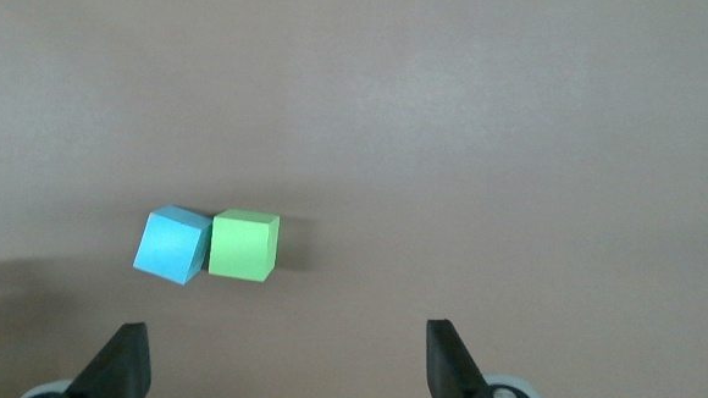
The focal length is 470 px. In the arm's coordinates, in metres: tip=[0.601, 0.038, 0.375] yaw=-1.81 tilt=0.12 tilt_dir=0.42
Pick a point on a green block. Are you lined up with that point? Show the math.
Green block: at (242, 252)
Where the gripper would land: (333, 202)
Gap right in the picture ≈ -0.092 m
Gap up in the picture ≈ -0.044 m
Picture right, in the arm's axes = (cos(yaw), sin(yaw)) = (cos(-1.81), sin(-1.81)) = (-0.237, -0.972)
Picture up, in the arm's axes = (-sin(yaw), cos(yaw)) = (0.972, -0.237)
Move = gap right × picture right + gap up × picture up = -0.092 × (-0.237, -0.972) + (-0.044) × (0.972, -0.237) = (-0.021, 0.100) m
New position = tip + move = (0.601, 0.038) + (-0.021, 0.100) = (0.580, 0.138) m
Distance to move = √((-0.021)² + 0.100²) = 0.102 m
Lined up (within 0.02 m)? 0.102 ≥ 0.02, so no
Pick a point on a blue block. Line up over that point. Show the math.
Blue block: at (177, 233)
Where the gripper would land: (333, 202)
Gap right in the picture ≈ -0.161 m
Gap up in the picture ≈ -0.025 m
Picture right, in the arm's axes = (cos(yaw), sin(yaw)) = (cos(-1.81), sin(-1.81)) = (-0.237, -0.972)
Picture up, in the arm's axes = (-sin(yaw), cos(yaw)) = (0.972, -0.237)
Move = gap right × picture right + gap up × picture up = -0.161 × (-0.237, -0.972) + (-0.025) × (0.972, -0.237) = (0.014, 0.162) m
New position = tip + move = (0.601, 0.038) + (0.014, 0.162) = (0.615, 0.200) m
Distance to move = √(0.014² + 0.162²) = 0.163 m
Lined up before the move (within 0.02 m)? 0.163 ≥ 0.02, so no
